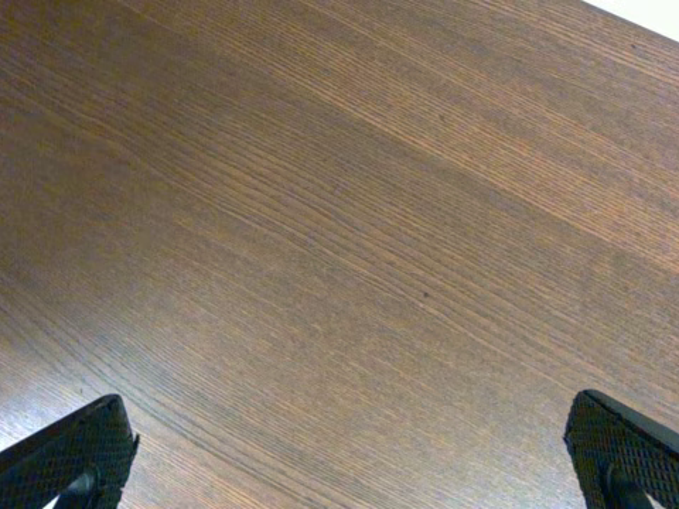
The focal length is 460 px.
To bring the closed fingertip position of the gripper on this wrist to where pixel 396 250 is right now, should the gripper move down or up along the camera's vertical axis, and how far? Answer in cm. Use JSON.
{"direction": "up", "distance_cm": 3.7}

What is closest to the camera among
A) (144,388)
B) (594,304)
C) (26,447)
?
(26,447)

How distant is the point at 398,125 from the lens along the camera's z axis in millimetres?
339

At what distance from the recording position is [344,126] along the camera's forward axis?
34.4cm

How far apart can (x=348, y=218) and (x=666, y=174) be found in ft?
0.745

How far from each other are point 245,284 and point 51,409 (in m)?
0.182

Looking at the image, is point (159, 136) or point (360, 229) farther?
point (159, 136)

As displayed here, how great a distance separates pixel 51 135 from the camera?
37.5 centimetres

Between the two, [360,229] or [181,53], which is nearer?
[360,229]

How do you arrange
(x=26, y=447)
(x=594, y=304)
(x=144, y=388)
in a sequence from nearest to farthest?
(x=26, y=447) < (x=594, y=304) < (x=144, y=388)

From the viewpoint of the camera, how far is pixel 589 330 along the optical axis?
0.314 metres

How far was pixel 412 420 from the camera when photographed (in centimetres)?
32.6

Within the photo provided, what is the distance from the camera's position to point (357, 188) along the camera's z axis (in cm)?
34.0

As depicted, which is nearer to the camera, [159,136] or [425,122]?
[425,122]

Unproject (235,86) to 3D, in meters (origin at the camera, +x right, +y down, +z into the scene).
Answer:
(-0.080, -0.129, 0.357)

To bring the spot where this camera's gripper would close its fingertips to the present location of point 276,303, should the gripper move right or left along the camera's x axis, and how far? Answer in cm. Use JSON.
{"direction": "left", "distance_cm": 4.9}

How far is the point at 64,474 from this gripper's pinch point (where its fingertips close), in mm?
51

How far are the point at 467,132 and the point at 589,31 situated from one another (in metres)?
0.114

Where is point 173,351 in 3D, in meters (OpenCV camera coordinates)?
(-0.125, 0.073, 0.351)

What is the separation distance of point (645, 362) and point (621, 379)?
0.020 m

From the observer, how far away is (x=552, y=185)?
0.322 meters

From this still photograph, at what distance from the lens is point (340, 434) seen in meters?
0.332

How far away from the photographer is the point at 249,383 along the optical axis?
1.123 ft

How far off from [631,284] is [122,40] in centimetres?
42.9

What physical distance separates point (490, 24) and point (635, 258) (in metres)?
0.199

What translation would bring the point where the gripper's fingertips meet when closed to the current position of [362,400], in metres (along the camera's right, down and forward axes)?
(0.015, 0.072, 0.236)

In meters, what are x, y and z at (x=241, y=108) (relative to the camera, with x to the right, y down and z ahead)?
(-0.075, -0.113, 0.356)
